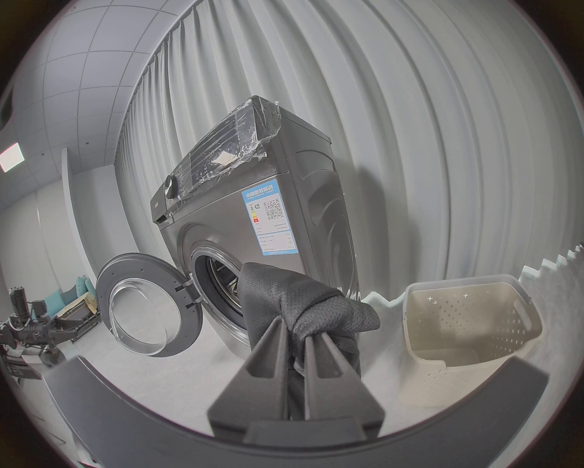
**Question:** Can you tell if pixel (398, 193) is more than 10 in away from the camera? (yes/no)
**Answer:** yes

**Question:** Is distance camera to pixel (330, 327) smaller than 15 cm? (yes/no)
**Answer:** yes

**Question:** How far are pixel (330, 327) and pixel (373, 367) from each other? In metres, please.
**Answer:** Estimated: 0.694 m.

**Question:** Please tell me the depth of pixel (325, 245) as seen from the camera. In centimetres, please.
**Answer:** Estimated at 31.0 cm.

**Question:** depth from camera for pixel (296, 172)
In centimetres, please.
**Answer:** That's 23.7 cm.

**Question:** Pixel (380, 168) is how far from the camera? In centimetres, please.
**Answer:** Somewhere near 56.4 cm.

